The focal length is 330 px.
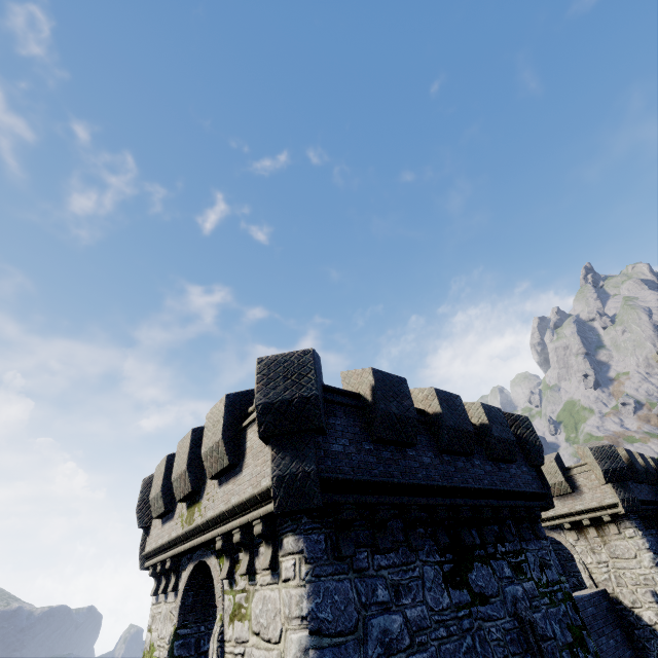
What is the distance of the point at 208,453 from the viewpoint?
853 cm

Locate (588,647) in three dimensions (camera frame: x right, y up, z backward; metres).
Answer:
(7.16, -8.78, -9.08)

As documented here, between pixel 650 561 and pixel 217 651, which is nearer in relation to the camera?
pixel 217 651

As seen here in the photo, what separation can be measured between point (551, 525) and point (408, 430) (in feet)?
57.6

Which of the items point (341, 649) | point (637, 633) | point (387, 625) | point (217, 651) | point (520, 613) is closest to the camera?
point (341, 649)

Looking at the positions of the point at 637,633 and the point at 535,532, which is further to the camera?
the point at 637,633

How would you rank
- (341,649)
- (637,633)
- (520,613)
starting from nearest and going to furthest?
(341,649), (520,613), (637,633)

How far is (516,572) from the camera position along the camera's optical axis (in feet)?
29.6

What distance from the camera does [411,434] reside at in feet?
27.0

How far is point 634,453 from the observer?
802 inches

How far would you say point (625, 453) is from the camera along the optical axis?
18.8 meters

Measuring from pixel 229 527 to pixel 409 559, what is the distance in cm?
405

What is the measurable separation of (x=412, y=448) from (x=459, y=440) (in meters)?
1.72

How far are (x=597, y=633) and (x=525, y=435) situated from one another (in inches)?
401

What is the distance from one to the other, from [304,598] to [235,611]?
2.53 meters

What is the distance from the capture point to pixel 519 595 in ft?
28.1

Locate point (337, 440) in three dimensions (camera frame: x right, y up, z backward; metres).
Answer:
(0.19, -2.42, -7.14)

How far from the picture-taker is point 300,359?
736 centimetres

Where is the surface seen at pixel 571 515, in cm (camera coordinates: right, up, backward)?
(1344, -1036, -1827)

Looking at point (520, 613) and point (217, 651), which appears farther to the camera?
point (520, 613)

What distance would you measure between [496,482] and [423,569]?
13.4ft

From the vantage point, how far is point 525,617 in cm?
812

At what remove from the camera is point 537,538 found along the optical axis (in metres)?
10.4
